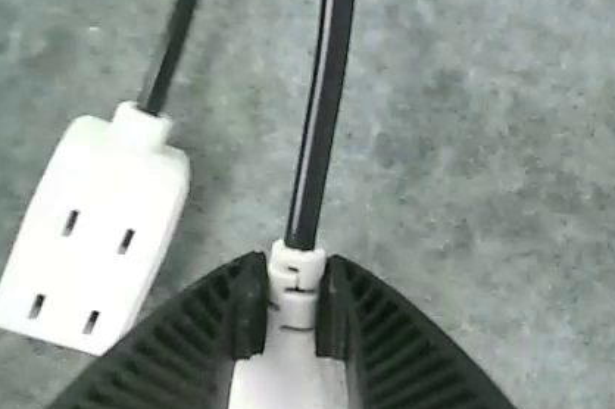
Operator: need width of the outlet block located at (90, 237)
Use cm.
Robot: Roughly 3.2 cm.
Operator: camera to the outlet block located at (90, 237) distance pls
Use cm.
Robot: Roughly 15.1 cm.
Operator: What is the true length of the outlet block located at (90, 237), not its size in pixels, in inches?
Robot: Roughly 2.2 in.
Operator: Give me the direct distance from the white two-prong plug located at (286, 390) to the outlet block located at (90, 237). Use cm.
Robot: Roughly 5.5 cm.
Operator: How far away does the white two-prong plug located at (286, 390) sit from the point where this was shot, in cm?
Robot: Roughly 14.0 cm.
